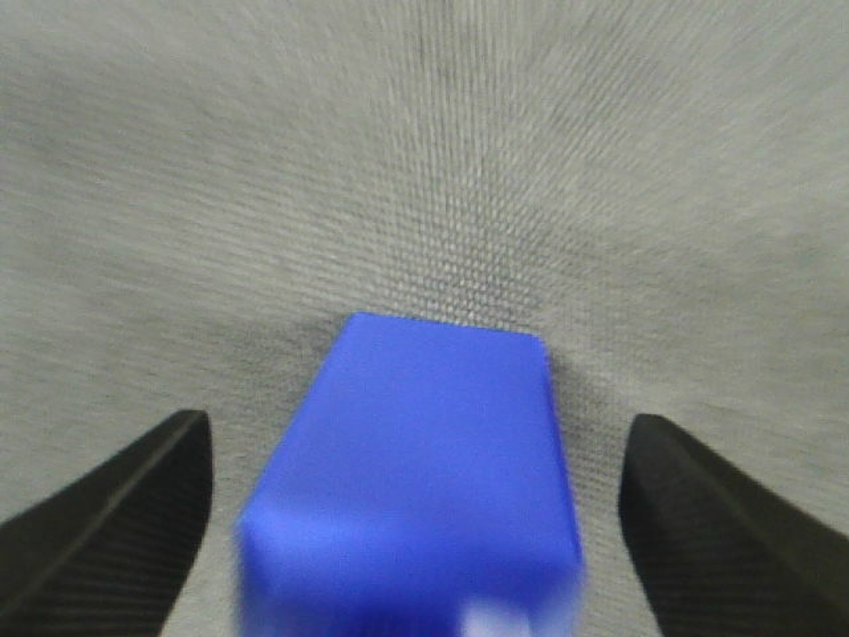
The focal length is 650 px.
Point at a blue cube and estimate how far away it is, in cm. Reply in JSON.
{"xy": [407, 511], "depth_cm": 8.2}
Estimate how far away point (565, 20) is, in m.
0.121
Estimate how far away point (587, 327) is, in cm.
14.0
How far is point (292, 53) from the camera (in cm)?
13.0
